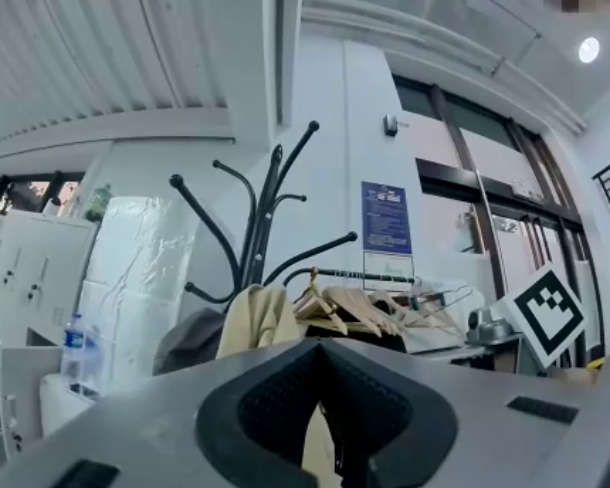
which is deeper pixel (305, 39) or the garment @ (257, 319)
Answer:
Pixel (305, 39).
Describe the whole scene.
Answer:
The view is a distorted wide-angle shot of an indoor room with white walls and a ridged ceiling. A black coat stand with curved arms is in the middle, with clothing and a row of hangers near it, while pale lockers and a large water bottle are on the left. On the right are dark-framed glass doors and a tilted black-and-white marker, and grey and black gripper parts fill the bottom.
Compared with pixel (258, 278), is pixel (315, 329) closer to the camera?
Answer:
No
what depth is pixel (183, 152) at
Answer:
I'd estimate 50.0 inches.
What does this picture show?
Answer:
It shows a wide-angle view of a white-walled room with a black coat stand, clothes hangers, and a black-and-white square marker, with dark gripper parts in the foreground.
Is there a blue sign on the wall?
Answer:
Yes, there is.
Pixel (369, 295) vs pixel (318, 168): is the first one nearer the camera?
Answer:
Yes
